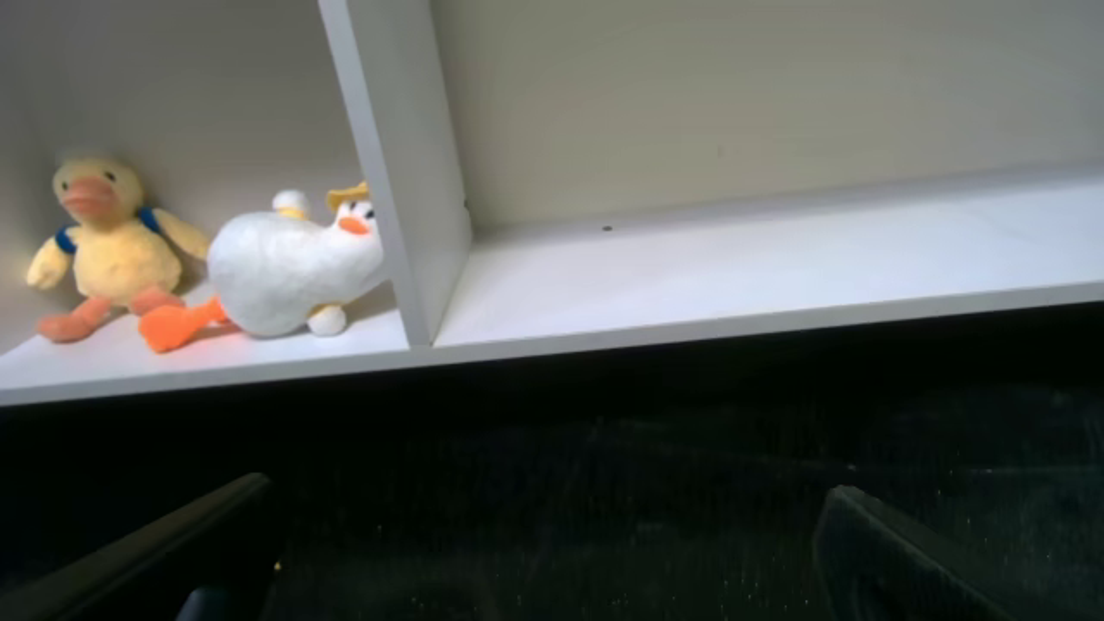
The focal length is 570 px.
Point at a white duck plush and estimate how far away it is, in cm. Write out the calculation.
Pixel: (294, 268)
Endpoints: (254, 212), (266, 334)
Apparent span = √((266 - 254)² + (334 - 212)²) = 123 px
Physical span ≈ 7.4 cm
Distance = focal length · physical span / apparent span = 570 · 7.4 / 123 = 34.3 cm
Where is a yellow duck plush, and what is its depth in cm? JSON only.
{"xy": [116, 250], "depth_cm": 39.6}
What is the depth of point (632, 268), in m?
0.38
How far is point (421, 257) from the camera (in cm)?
32.5
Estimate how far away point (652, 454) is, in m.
0.35
